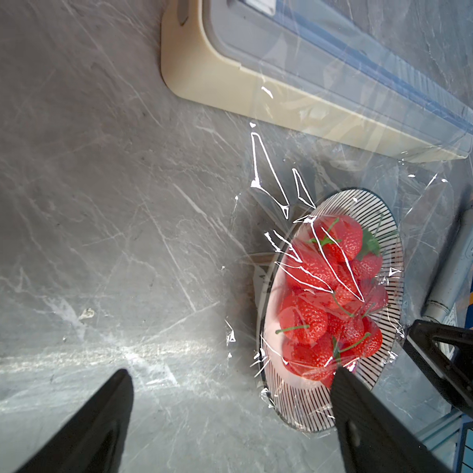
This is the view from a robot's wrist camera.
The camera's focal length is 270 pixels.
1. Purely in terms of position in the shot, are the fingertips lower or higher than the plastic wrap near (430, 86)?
lower
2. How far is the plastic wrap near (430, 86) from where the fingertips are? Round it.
0.29 meters
